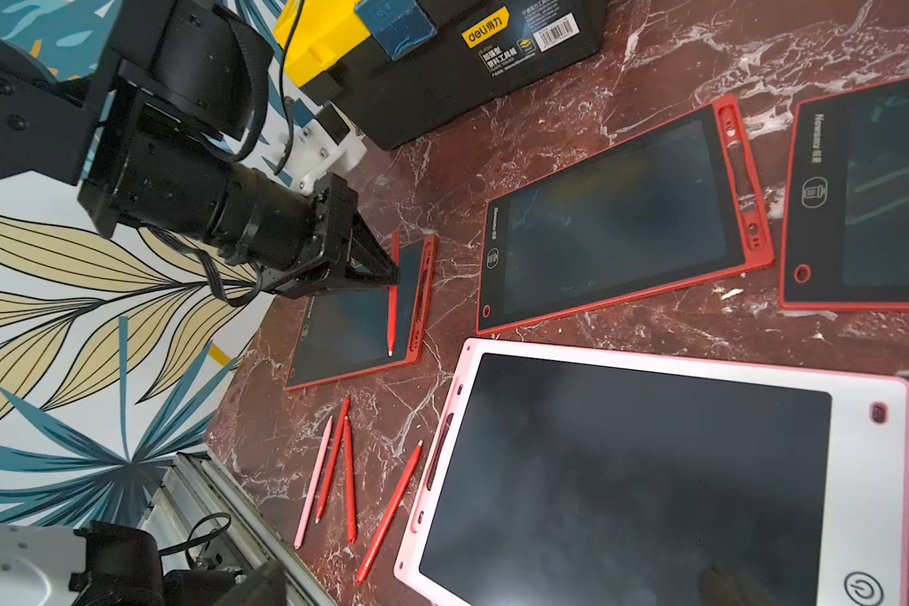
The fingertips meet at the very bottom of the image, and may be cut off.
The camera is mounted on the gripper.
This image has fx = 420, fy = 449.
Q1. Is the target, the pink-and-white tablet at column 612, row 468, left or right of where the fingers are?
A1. Right

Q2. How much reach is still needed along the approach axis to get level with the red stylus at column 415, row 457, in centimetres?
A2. 22 centimetres

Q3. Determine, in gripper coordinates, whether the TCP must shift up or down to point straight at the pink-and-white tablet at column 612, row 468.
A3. Down

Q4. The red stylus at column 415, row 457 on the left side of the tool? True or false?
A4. True

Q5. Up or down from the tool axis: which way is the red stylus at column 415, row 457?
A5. Down

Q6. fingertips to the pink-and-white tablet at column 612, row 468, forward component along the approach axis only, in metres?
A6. 0.14 metres

